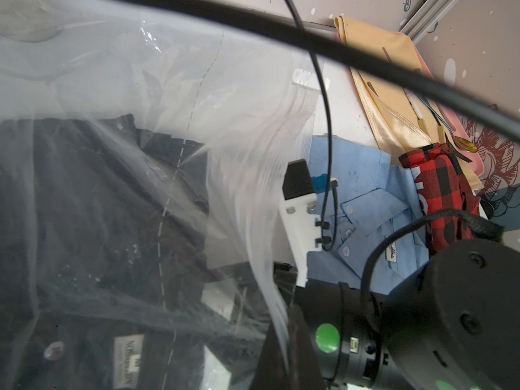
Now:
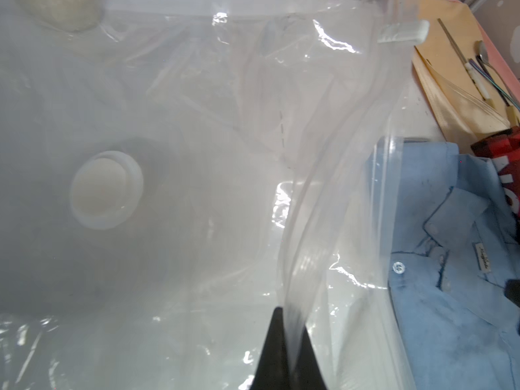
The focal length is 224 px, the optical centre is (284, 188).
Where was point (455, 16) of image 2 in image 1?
[397, 46]
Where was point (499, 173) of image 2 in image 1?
[415, 181]
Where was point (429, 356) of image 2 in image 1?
hidden
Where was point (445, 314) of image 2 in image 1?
hidden
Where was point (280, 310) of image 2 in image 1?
on the gripper
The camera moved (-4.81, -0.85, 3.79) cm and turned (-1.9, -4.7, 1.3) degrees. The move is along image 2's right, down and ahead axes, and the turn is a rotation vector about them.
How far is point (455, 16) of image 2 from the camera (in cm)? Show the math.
Match in image 1: (397, 46)
Lens distortion: small, but non-square pixels can throw off triangulation
Depth ~ 47.2 cm
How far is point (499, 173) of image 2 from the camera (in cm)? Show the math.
Match in image 1: (415, 181)
Lens distortion: small
Corrected for the turn = (415, 181) rotated by (1.9, 4.7, -1.3) degrees = (441, 170)
Shift in x = 441 - 499 = -58 px
Pixels from centre = 441 - 284 = 157 px
Depth = (focal length * move right - pixels from centre * move ahead) / shift = (224 * (-4.81) - 157 * 3.79) / (-58) = (-1077.44 - 595.03) / (-58) = -1672.47 / (-58) = 28.8 cm
